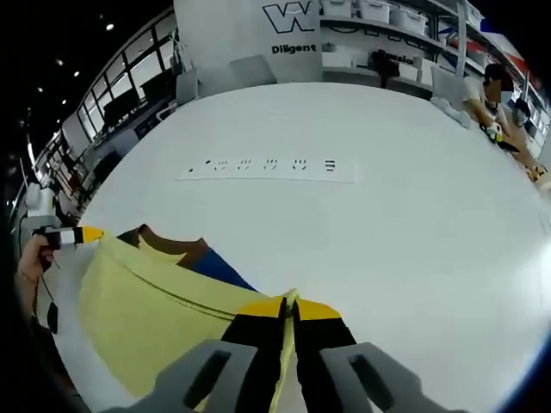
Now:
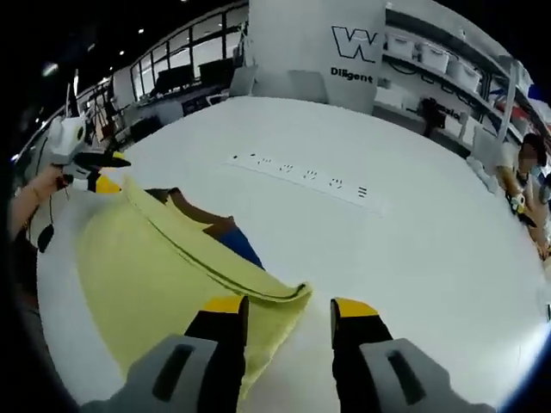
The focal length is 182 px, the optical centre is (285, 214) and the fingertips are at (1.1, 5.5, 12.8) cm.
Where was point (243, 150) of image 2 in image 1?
[197, 160]
